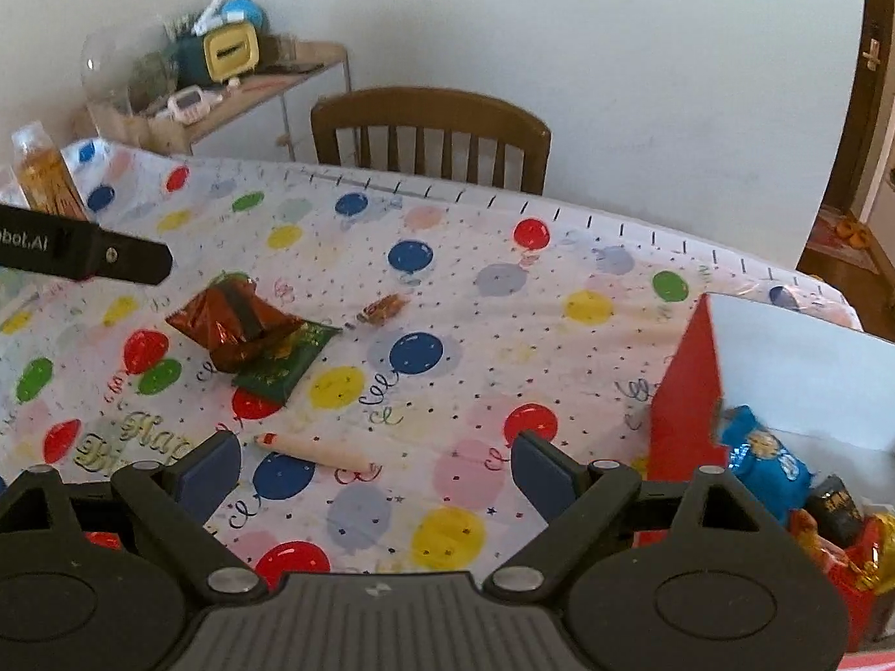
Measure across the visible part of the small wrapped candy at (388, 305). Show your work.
Actual size ≈ 4.0 cm
Edge pixels: (363, 323), (403, 296)
Size in the image = √((403 − 363)² + (323 − 296)²) = 48 px
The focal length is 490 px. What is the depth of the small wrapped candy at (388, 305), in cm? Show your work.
Depth = focal length × actual size ÷ size in the image = 490 × 4.0 ÷ 48 = 40.8 cm
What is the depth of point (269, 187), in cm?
59.3
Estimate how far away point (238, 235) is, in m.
0.52
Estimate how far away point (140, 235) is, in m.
0.55
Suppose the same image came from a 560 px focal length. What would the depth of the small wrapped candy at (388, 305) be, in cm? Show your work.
Depth = focal length × actual size ÷ size in the image = 560 × 4.0 ÷ 48 = 46.7 cm
